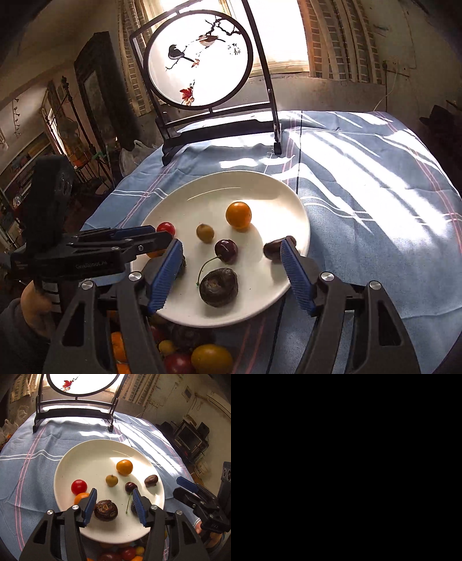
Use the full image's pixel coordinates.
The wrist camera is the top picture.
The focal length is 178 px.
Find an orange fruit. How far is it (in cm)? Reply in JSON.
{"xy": [238, 215], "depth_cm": 23.6}
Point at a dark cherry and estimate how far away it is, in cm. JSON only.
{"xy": [226, 250], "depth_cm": 20.7}
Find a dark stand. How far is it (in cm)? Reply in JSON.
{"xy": [199, 63], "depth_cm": 36.3}
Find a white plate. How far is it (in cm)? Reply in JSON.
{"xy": [260, 195], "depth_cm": 28.6}
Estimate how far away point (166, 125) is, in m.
0.510
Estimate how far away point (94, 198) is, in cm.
213.6
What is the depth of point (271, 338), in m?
0.135
